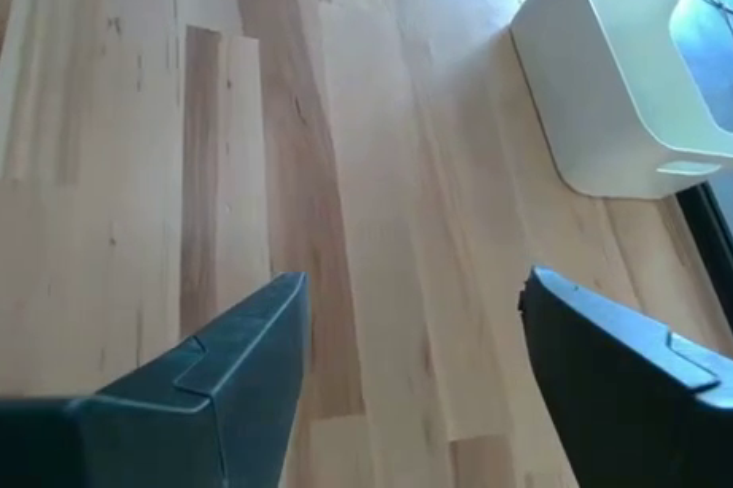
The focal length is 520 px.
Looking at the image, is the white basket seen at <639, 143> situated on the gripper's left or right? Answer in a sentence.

To reach the white basket seen at <639, 143>, the hand has to go right.

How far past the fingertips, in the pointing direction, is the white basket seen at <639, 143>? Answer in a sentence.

The approach-axis offset between the TCP and the white basket seen at <639, 143> is 23.5 cm.

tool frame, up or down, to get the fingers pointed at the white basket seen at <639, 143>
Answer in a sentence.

For pointing at the white basket seen at <639, 143>, the required vertical shift in the gripper's frame is down.

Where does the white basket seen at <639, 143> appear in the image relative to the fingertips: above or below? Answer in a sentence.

The white basket seen at <639, 143> appears above the fingertips in the image.

